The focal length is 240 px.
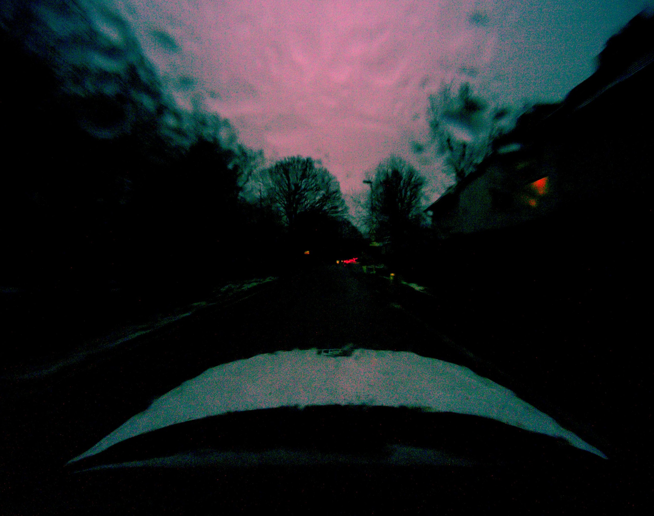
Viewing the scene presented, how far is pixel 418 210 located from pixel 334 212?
15297 millimetres

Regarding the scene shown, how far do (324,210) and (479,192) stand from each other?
25663 millimetres

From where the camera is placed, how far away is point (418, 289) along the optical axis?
1048 cm

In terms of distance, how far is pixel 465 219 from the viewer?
524 inches

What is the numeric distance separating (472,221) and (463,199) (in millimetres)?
1304

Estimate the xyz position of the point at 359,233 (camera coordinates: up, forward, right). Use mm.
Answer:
(1846, 20246, 2323)

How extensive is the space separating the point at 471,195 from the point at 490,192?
3.50 feet

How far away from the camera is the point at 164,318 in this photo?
6519mm

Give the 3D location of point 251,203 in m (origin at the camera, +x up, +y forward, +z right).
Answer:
(4.54, 21.38, -7.03)

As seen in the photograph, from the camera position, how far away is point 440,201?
14.8 metres

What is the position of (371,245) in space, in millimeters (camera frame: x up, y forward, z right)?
(925, 20052, 3271)

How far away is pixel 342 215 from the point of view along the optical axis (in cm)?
4243

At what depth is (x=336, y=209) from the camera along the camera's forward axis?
119 ft

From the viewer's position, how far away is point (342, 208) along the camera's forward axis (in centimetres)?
4089

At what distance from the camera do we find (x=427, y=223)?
24424 millimetres

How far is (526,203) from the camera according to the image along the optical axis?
503 inches

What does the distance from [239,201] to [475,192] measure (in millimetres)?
14164
